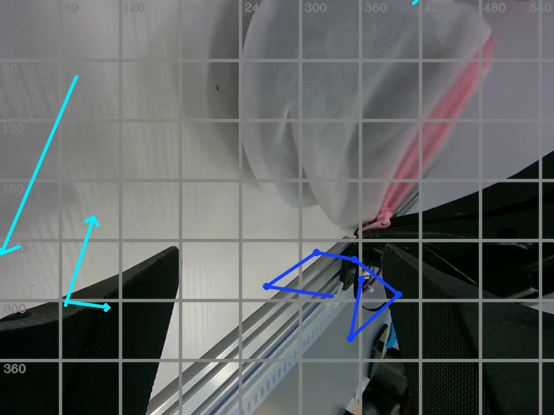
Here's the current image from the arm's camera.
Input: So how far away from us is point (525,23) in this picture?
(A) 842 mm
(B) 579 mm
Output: B
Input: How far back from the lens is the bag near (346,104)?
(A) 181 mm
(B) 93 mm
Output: A
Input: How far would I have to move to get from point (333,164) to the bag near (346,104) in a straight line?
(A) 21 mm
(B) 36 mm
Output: B
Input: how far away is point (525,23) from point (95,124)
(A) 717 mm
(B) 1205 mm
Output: A
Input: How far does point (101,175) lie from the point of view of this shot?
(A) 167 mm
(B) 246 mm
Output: A
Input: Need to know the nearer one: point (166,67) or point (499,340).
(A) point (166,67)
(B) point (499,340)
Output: B
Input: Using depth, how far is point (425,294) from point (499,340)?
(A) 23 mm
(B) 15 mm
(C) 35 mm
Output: C
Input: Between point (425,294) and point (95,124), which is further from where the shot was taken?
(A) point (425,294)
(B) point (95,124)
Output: B
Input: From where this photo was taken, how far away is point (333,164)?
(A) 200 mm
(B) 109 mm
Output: A
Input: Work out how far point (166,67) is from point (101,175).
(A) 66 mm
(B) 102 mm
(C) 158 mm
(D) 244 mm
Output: A
